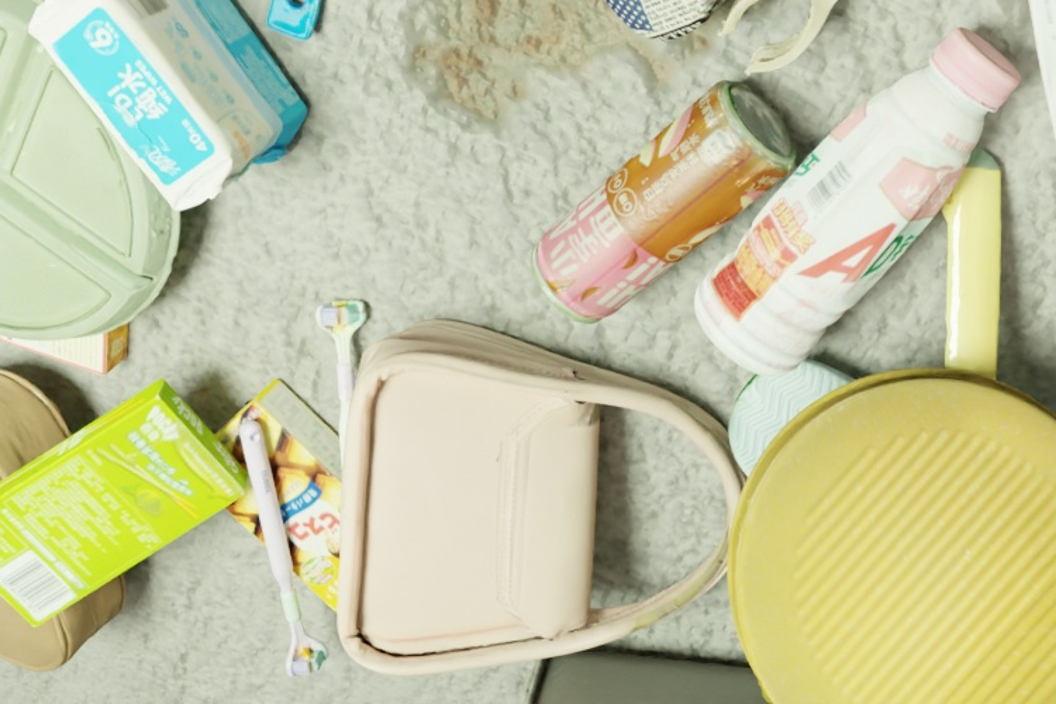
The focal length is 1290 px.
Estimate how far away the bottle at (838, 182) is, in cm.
64.2
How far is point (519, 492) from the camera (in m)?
0.699
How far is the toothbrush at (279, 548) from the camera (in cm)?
81.6
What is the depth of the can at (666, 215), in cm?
66.9
